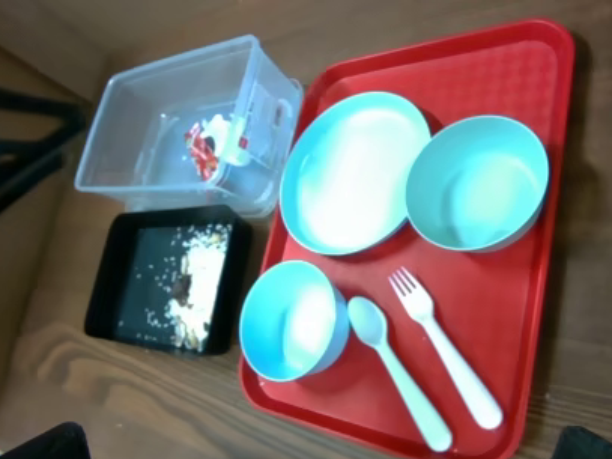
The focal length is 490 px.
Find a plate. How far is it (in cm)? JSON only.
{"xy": [361, 143], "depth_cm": 53.7}
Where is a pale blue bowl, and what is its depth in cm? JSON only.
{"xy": [293, 322], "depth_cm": 52.4}
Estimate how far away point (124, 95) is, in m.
0.72
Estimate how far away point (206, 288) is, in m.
0.61
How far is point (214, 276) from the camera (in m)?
0.61
